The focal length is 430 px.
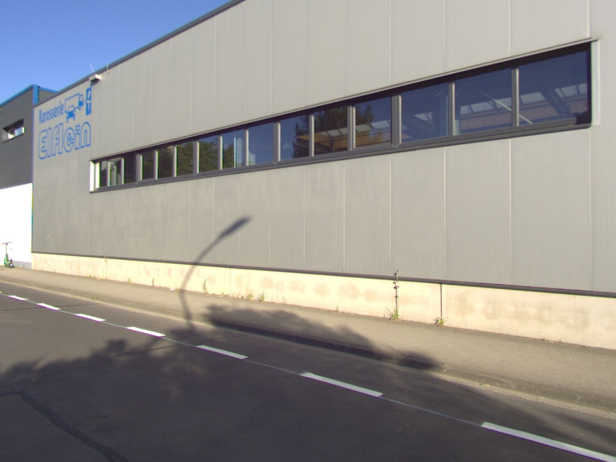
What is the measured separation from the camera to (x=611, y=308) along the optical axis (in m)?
6.14

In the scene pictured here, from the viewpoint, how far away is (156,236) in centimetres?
1260

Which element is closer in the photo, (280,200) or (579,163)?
(579,163)

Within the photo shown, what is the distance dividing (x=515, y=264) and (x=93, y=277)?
44.5ft

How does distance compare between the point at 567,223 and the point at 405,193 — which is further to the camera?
the point at 405,193

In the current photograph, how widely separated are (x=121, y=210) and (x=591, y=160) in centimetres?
1255

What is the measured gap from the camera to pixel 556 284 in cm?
653

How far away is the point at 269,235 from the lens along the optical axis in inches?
388

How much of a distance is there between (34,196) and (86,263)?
18.7 feet

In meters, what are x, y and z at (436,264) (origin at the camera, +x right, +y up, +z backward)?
(2.17, -0.55, -7.60)

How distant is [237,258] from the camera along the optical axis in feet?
34.4

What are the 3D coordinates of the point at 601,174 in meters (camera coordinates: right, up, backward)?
(3.98, 0.76, -6.24)

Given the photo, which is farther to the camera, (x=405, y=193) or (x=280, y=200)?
(x=280, y=200)

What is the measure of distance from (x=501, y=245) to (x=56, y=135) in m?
17.4

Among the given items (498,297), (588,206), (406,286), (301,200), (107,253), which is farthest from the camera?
(107,253)

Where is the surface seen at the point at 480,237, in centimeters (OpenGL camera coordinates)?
(272, -10, -713)

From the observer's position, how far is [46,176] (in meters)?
17.7

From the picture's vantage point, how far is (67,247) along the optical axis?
1630cm

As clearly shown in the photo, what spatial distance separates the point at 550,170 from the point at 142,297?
981cm

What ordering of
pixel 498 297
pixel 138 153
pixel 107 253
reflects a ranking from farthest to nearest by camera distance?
pixel 107 253, pixel 138 153, pixel 498 297

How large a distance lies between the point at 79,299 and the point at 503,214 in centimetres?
1047

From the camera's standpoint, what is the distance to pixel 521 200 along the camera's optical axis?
268 inches

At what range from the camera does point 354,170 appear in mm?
8554
